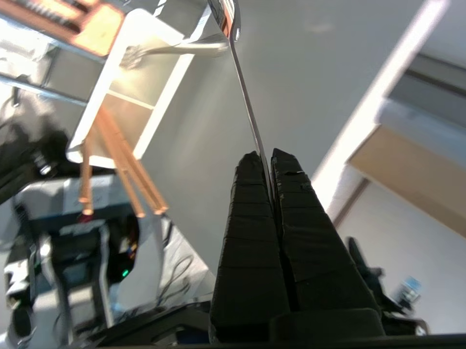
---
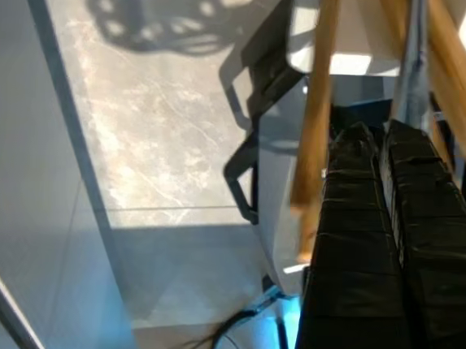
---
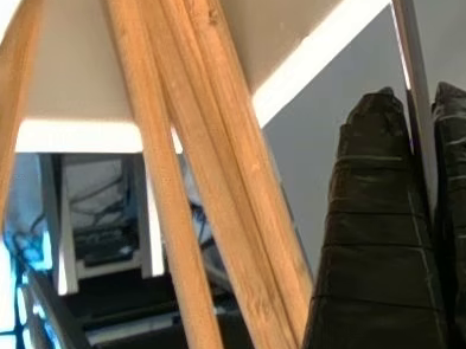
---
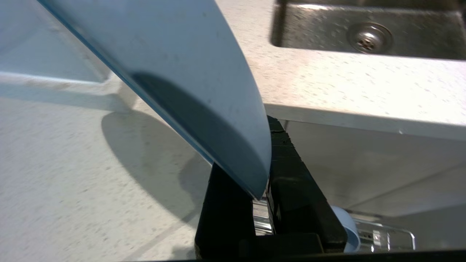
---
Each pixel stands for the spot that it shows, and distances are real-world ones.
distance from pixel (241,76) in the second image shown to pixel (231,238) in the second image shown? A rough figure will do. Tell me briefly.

roughly 52 cm

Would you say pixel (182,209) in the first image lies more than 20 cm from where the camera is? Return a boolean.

True

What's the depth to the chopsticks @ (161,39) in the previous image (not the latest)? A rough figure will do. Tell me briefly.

Roughly 18 cm from the viewpoint.

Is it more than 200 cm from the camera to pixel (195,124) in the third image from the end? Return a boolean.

False

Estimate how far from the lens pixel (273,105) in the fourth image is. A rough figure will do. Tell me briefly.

About 29 cm.

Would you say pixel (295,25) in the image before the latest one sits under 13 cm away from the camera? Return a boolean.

False

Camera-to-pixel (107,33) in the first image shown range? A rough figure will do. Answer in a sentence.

The camera is 30 cm from pixel (107,33) in the first image shown.

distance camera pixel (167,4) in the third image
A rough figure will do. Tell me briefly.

18 cm or so.

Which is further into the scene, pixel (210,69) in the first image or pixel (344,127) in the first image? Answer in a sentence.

Pixel (210,69) in the first image lies farther out.

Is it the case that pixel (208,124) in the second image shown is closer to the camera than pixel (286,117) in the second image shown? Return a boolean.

False

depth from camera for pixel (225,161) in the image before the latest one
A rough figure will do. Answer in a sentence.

I'd estimate 18 cm.

